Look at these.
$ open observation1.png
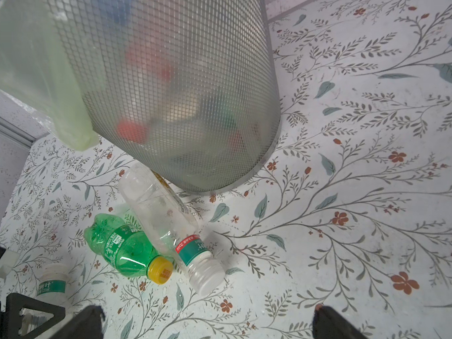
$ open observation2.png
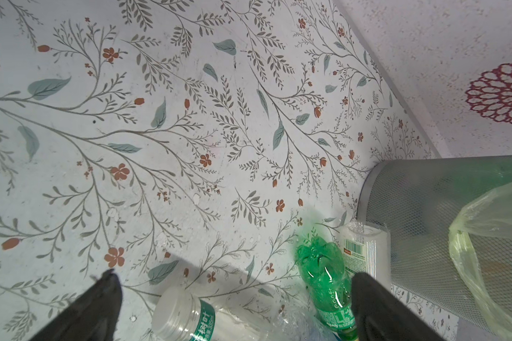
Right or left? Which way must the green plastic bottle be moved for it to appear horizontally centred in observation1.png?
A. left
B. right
B

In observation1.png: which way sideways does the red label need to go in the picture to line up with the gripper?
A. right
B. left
A

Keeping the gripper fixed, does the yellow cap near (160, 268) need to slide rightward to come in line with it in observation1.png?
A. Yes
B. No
A

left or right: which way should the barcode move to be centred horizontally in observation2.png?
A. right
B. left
B

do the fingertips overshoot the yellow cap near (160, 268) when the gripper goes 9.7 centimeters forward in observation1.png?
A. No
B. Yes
A

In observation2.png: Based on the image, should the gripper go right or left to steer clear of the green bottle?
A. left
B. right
A

